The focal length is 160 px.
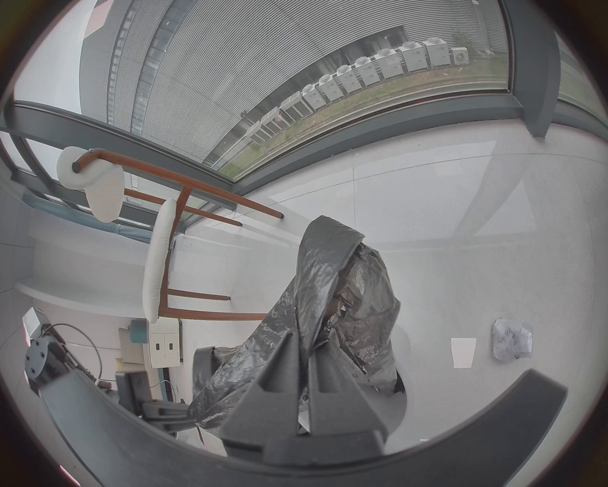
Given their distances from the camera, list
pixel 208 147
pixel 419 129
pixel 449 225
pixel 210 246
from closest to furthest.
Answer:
pixel 449 225 → pixel 419 129 → pixel 208 147 → pixel 210 246

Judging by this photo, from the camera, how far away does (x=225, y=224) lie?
1.041m

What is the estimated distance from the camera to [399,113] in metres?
0.363

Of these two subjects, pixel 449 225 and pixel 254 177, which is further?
pixel 254 177

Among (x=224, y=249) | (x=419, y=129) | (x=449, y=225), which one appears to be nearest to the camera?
(x=449, y=225)

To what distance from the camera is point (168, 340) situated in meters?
1.218

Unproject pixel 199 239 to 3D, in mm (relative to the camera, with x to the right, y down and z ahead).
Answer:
(-966, -49, 1365)

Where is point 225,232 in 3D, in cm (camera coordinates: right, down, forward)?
(-51.1, -8.5, 101.4)

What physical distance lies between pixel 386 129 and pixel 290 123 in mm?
345

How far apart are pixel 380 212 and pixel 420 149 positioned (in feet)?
0.768

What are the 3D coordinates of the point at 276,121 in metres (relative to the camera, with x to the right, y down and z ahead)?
(-0.097, -0.464, 0.516)

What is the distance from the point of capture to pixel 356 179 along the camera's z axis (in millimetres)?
492

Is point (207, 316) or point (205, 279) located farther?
point (205, 279)

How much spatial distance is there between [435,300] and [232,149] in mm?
948

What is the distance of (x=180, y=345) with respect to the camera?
1309mm

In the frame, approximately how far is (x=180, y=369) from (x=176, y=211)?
2.084m

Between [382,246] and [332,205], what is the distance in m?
0.216

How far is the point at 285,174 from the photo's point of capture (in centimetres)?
71.3

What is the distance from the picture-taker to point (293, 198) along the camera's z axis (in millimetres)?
658

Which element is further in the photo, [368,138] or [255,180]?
[255,180]

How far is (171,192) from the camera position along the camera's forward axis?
2.900ft

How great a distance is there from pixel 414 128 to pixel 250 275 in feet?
2.841

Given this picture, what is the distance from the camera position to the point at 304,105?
1.450 feet
